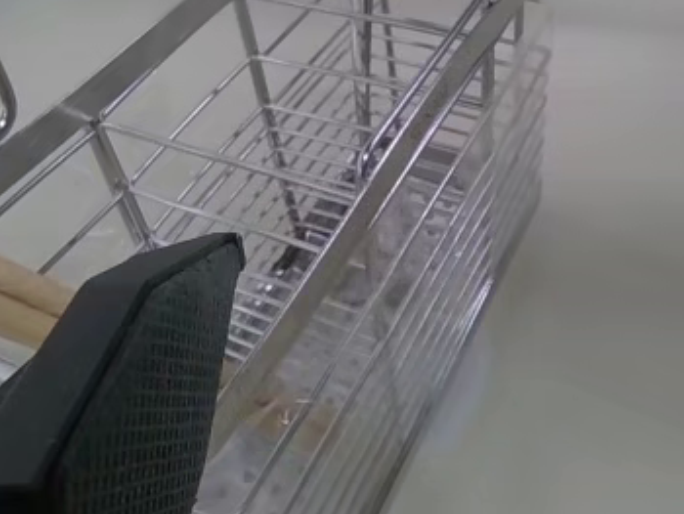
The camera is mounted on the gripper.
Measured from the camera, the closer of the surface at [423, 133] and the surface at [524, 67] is the surface at [423, 133].
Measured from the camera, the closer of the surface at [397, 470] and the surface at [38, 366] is the surface at [38, 366].
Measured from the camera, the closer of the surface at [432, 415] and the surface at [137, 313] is the surface at [137, 313].
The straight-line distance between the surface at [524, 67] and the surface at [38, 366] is 214 millimetres.
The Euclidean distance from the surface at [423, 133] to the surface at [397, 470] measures 124 millimetres.
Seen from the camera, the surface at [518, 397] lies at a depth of 273 millimetres.
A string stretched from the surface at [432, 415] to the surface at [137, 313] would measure 211 millimetres.
